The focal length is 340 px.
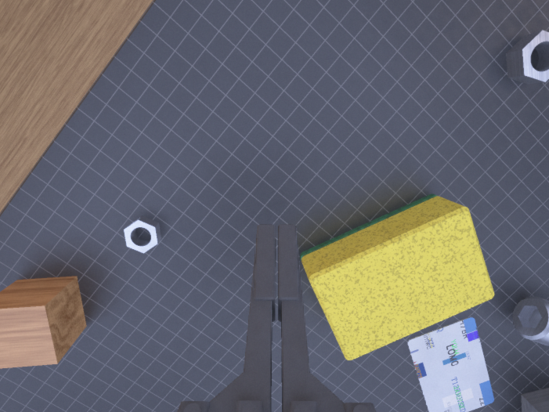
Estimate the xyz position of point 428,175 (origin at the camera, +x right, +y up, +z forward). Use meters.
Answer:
(0.103, 0.021, 0.232)

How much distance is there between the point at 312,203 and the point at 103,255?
143mm

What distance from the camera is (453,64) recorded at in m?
0.22

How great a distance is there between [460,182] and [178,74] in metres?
0.20

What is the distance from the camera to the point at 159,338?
0.805 ft

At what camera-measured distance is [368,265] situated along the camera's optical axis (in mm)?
202

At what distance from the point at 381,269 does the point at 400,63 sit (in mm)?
127

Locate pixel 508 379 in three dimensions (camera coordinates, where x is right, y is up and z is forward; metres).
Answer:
(0.190, -0.141, 0.280)

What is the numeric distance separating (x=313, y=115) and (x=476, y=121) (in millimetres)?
108

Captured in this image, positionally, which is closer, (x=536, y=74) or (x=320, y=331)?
(x=536, y=74)

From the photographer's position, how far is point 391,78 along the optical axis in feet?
0.70

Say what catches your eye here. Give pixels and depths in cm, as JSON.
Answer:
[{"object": "cube", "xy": [34, 322], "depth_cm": 19.4}, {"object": "sponge", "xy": [399, 274], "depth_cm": 20.5}, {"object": "card", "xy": [452, 369], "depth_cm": 27.2}, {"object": "nut", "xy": [136, 240], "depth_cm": 22.1}]

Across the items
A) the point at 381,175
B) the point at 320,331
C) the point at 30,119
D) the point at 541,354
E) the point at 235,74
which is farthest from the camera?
the point at 30,119

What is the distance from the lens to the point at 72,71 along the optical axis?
2.610ft

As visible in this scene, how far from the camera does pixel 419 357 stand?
267mm

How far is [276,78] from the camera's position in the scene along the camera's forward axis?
8.24 inches

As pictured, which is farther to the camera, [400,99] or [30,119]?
[30,119]

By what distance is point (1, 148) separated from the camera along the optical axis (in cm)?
76.2
